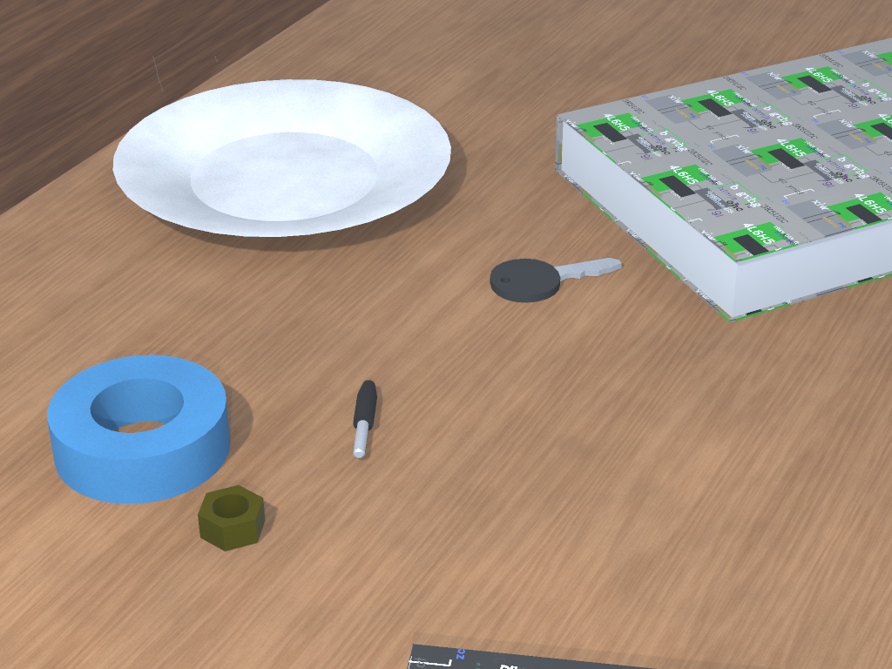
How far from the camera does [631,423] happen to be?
61.3 cm

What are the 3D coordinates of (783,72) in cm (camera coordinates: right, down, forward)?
(15.6, -12.1, 79.0)

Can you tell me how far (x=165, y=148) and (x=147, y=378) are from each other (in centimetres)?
19.2

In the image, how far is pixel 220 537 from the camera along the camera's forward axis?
553 millimetres

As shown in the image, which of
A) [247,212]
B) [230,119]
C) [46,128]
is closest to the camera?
[247,212]

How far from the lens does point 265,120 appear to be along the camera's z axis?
798 millimetres

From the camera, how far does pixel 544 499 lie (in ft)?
1.895

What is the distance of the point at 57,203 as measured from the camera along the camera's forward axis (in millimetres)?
749

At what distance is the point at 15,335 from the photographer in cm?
66.2

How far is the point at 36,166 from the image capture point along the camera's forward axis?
3.386 ft

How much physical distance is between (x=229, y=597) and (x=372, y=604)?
4.5 cm

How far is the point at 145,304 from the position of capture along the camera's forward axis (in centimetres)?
68.1

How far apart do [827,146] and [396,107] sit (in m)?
0.198

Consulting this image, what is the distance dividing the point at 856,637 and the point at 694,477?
3.45 inches

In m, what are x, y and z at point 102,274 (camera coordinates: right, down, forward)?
(-0.140, -0.024, 0.699)

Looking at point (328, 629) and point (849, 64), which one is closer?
point (328, 629)

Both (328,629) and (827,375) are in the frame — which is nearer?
(328,629)
